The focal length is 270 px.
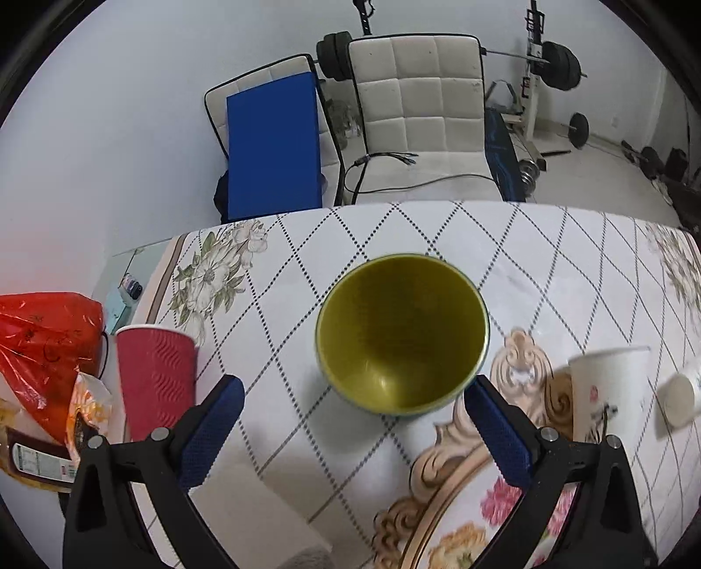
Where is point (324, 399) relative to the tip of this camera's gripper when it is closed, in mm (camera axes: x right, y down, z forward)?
(-22, 46, 72)

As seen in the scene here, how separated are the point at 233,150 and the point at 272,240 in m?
0.614

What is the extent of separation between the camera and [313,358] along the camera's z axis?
8.69 inches

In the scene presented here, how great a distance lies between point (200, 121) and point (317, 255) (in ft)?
2.711

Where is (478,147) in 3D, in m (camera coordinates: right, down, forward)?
(0.415, -0.496, 0.719)

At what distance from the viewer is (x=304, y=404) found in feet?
0.669

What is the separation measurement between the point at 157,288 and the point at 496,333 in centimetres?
41.4

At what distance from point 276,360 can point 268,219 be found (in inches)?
6.96

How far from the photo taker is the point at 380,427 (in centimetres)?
18.3

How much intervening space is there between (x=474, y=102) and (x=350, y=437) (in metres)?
0.892

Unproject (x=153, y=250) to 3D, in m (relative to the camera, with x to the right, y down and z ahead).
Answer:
(-0.342, -0.082, 0.367)

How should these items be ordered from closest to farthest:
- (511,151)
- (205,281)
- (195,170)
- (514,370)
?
(514,370) < (205,281) < (195,170) < (511,151)

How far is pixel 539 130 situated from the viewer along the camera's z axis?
4.609ft

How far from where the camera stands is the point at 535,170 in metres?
1.103

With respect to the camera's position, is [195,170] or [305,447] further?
[195,170]

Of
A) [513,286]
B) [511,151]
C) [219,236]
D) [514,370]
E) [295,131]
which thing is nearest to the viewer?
[514,370]

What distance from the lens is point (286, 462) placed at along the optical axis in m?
0.183

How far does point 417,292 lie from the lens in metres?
0.134

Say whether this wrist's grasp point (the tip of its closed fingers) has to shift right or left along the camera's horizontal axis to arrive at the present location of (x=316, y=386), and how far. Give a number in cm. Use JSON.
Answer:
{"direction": "left", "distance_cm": 2.9}

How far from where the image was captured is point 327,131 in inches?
29.35

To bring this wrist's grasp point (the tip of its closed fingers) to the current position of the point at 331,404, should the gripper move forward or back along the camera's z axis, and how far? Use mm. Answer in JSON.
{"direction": "forward", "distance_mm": 69}

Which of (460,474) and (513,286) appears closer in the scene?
(460,474)

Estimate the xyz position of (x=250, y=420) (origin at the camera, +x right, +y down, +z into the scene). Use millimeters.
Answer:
(-88, 106, 205)

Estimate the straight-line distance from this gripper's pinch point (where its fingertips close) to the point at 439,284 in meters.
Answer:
0.059

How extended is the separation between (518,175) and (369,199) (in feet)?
2.841

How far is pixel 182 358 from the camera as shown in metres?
0.205
